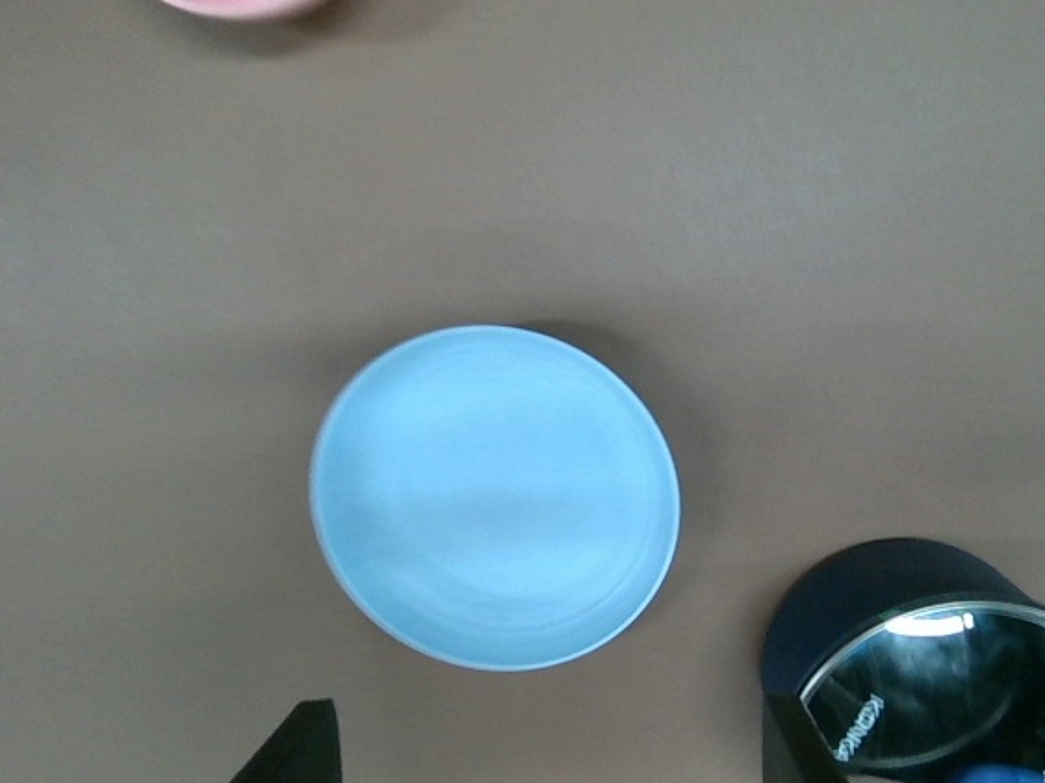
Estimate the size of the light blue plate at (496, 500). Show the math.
Real span ≈ 20.1 cm
Edges: (312, 498), (678, 498)
Apparent span = 678 - 312 = 366 px
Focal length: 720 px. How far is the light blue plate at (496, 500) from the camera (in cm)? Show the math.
Distance from the camera = focal length * real span / apparent span = 720 * 20.1 / 366 = 39.5 cm
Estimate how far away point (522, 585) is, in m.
0.428
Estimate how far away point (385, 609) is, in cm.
41.5
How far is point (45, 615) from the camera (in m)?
0.449
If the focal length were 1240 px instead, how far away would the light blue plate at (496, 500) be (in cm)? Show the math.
Distance from the camera = focal length * real span / apparent span = 1240 * 20.1 / 366 = 68.1 cm
